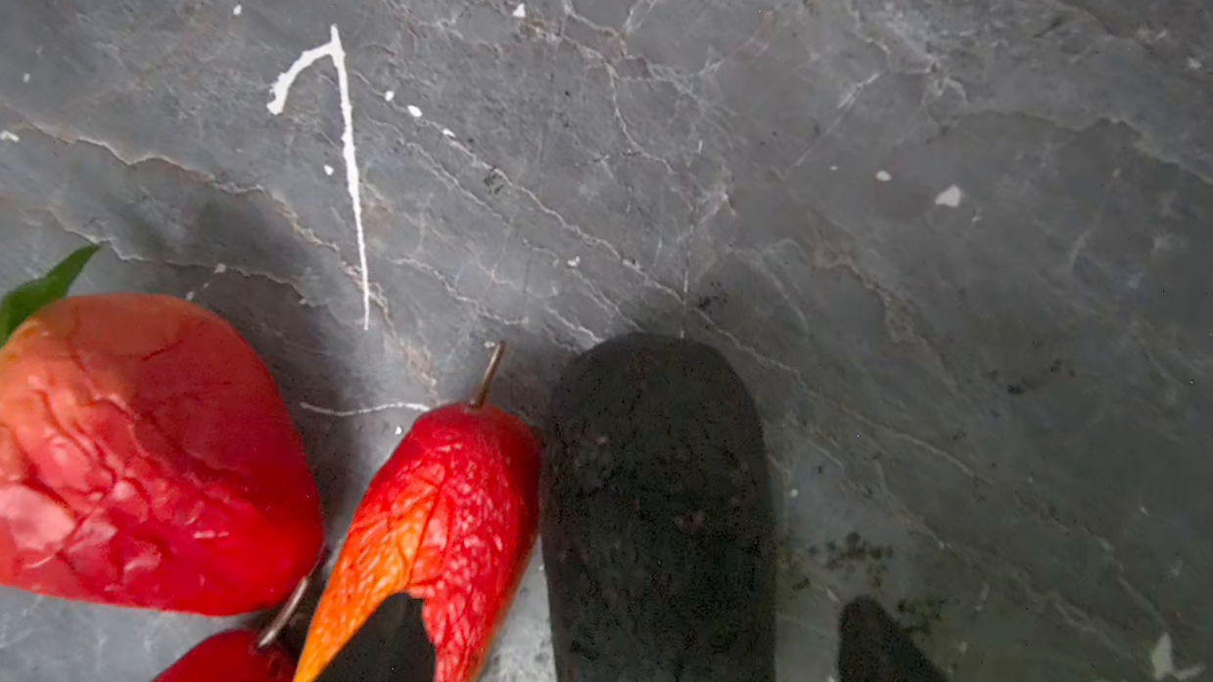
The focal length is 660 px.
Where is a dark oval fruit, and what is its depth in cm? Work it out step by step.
Location: (657, 484)
Endpoints: (548, 585), (773, 585)
Size in the image = 773 - 548 = 225 px
Physical size ~ 4.4 cm
Distance = focal length * physical size / size in the image = 660 * 4.4 / 225 = 12.9 cm
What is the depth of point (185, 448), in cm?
13.3
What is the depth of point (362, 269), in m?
0.16
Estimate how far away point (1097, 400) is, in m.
0.15
